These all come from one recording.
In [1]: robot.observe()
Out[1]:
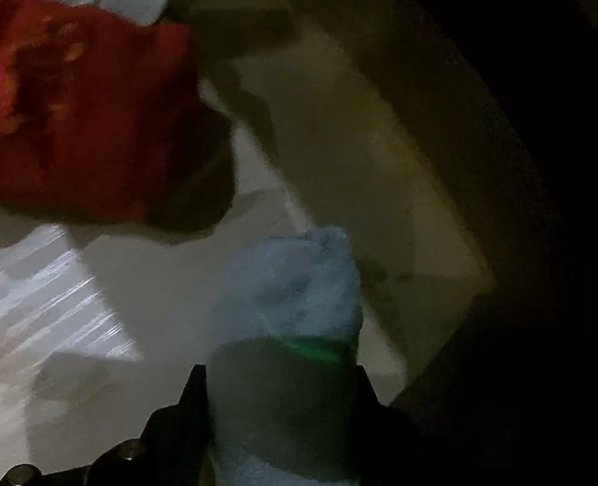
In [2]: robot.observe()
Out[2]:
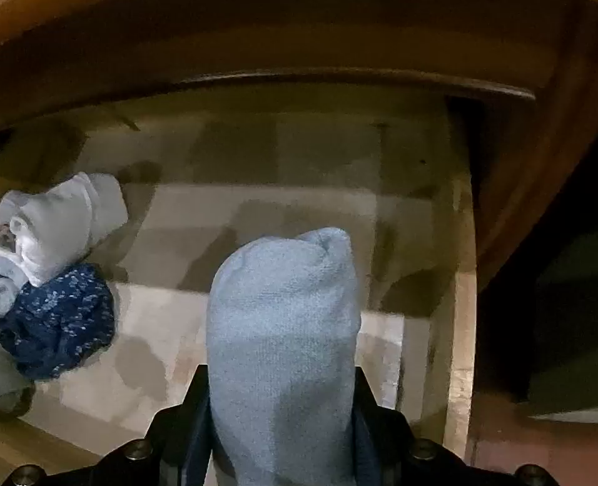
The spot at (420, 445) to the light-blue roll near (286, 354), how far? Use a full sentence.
The estimated distance from the light-blue roll near (286, 354) to the spot at (420, 445) is 39 mm.
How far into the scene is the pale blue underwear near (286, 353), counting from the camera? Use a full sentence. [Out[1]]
The pale blue underwear near (286, 353) has a depth from the camera of 93 mm.
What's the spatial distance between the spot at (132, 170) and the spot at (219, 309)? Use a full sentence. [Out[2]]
Measured in 3D, the distance from the spot at (132, 170) to the spot at (219, 309) is 256 mm.
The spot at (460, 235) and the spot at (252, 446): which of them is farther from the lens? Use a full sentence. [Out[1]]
Between the spot at (460, 235) and the spot at (252, 446), the greater distance from the camera belongs to the spot at (460, 235).
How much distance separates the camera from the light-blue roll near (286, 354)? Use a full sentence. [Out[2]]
Along the camera's viewing axis, the light-blue roll near (286, 354) is 88 mm out.
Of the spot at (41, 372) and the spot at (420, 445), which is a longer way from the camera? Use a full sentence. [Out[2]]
Checking the spot at (41, 372) against the spot at (420, 445), the farther from the camera turns out to be the spot at (41, 372).
